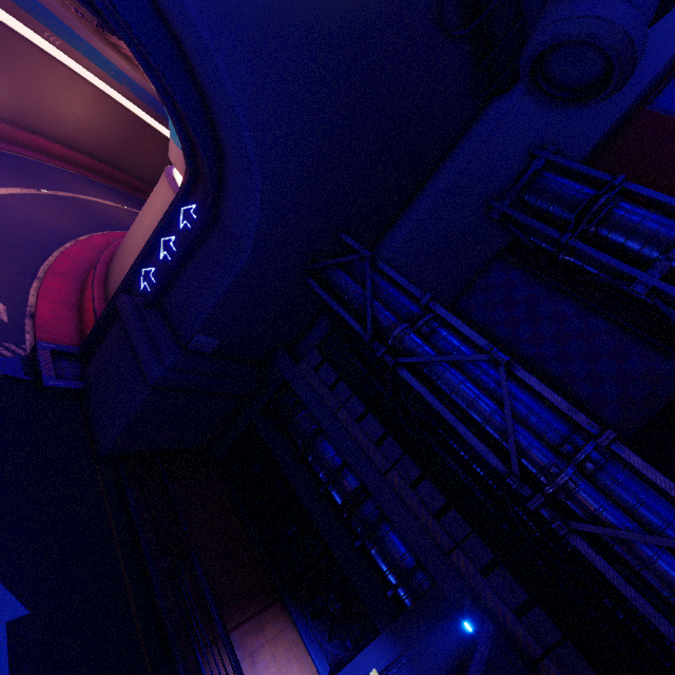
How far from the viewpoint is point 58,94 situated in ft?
96.6

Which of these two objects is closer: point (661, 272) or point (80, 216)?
point (661, 272)

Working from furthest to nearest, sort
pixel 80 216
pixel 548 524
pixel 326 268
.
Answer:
pixel 80 216 > pixel 326 268 > pixel 548 524

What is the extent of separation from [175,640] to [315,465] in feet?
18.9

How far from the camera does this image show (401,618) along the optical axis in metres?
9.20

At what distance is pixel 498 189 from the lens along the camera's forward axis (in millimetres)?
12492

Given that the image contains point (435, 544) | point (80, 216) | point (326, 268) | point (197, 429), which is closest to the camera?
point (435, 544)

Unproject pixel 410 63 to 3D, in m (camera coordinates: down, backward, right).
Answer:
(-7.57, -9.34, 2.03)

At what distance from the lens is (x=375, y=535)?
10.4 meters

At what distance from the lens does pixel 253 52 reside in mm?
7043

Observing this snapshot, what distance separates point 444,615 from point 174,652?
682 centimetres

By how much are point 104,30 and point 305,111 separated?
22.7 feet

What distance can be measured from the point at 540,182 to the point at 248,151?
397 inches

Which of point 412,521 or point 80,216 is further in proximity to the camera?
point 80,216

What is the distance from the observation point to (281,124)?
8297 millimetres

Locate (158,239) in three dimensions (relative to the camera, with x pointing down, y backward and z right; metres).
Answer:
(-3.73, -12.89, -6.83)

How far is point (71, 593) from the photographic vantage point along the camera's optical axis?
8.10 m

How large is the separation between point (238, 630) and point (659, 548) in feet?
34.2

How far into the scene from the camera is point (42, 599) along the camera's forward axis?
7.70 metres

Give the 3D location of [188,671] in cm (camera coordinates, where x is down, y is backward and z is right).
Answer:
(813, -822, -363)

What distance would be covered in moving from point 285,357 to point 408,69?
1001cm

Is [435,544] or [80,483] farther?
[80,483]

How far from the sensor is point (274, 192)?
933cm
